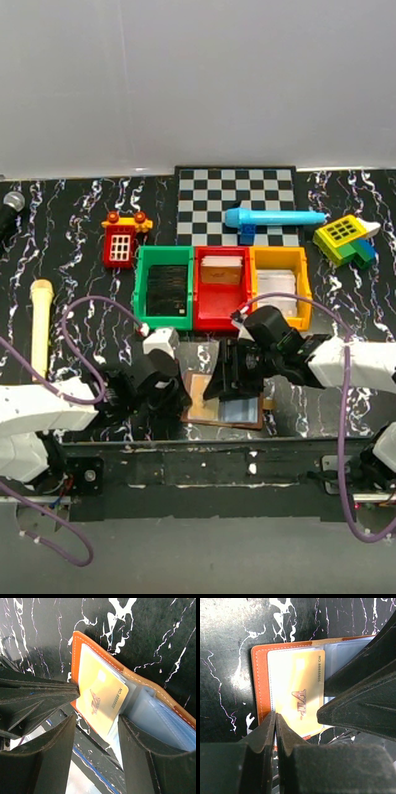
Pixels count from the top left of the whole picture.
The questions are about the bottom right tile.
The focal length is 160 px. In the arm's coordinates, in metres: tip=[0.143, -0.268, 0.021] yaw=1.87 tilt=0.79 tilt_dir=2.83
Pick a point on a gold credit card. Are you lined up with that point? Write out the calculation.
Gold credit card: pixel (298, 692)
Spot straight below the gripper: (271, 714)
Gap right in the picture ≈ 0.022 m
Gap up in the picture ≈ 0.021 m
Picture right, in the arm's axes = (cos(yaw), sin(yaw)) = (cos(1.87), sin(1.87)) = (-0.295, 0.956)
Picture up, in the arm's axes = (-sin(yaw), cos(yaw)) = (-0.956, -0.295)
Move = gap right × picture right + gap up × picture up = 0.022 × (-0.295, 0.956) + 0.021 × (-0.956, -0.295) = (-0.027, 0.015) m
Target = tip + move = (0.143, -0.268) + (-0.027, 0.015) = (0.116, -0.253) m
Distance to move = √((-0.027)² + 0.015²) = 0.031 m
Lined up (within 0.02 m)? 0.031 ≥ 0.02, so no
